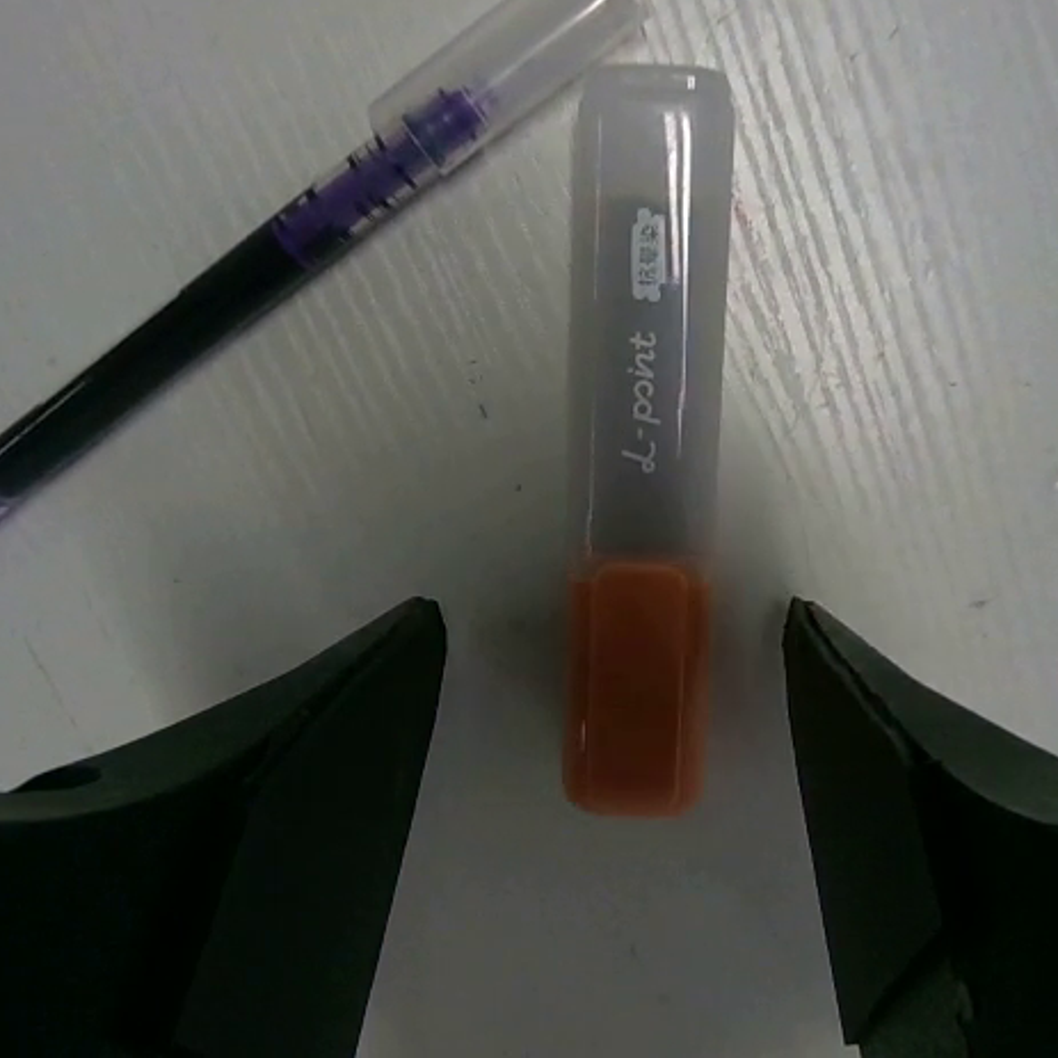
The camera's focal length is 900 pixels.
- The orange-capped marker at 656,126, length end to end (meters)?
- About 0.116 m.
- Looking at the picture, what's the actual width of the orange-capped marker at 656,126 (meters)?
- About 0.023 m.
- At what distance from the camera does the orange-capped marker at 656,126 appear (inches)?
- About 5.3 in.
